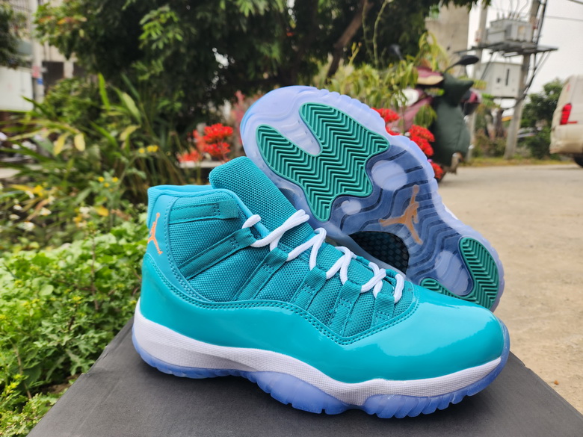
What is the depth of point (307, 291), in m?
0.240
